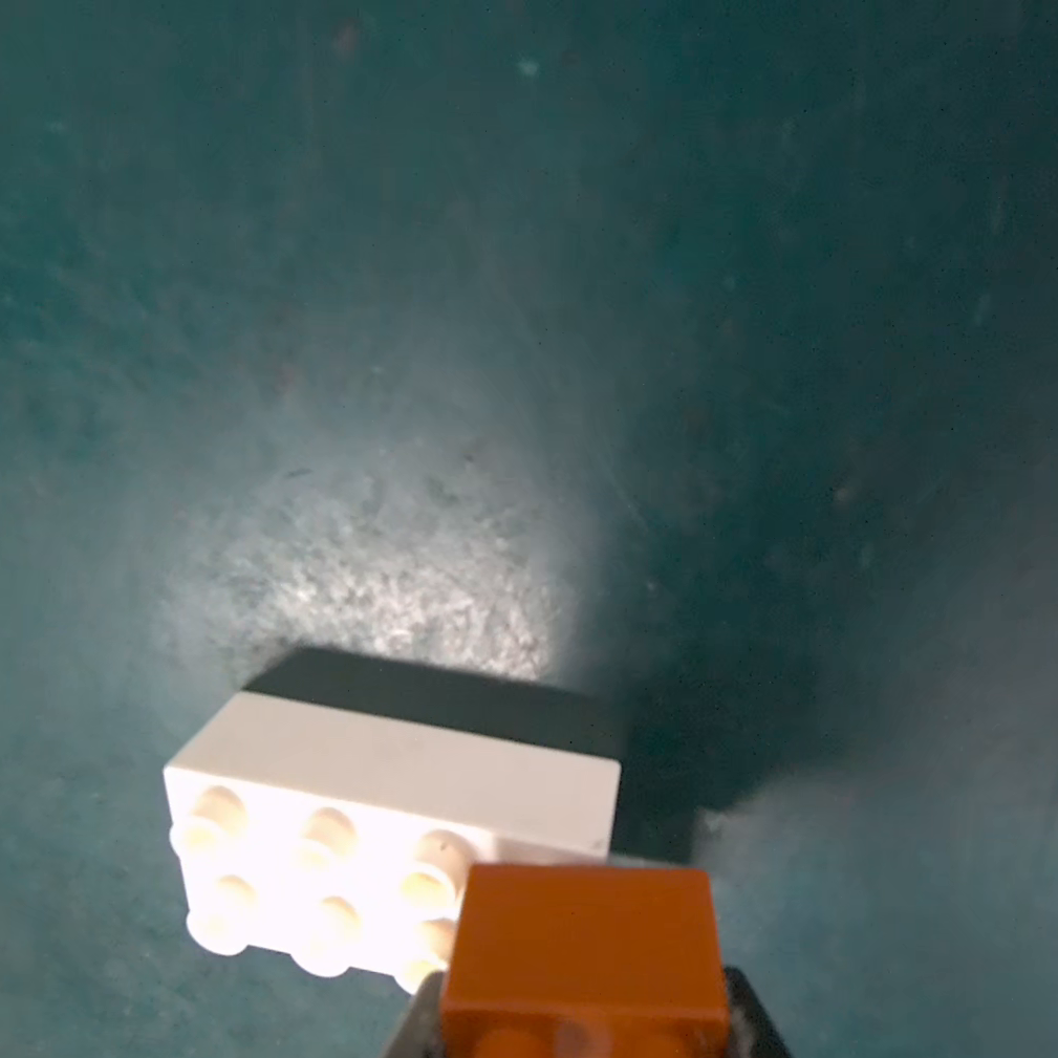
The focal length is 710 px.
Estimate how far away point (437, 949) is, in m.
0.10
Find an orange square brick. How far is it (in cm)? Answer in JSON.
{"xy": [585, 998], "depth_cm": 7.6}
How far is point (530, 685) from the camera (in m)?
0.11
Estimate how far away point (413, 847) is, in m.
0.10
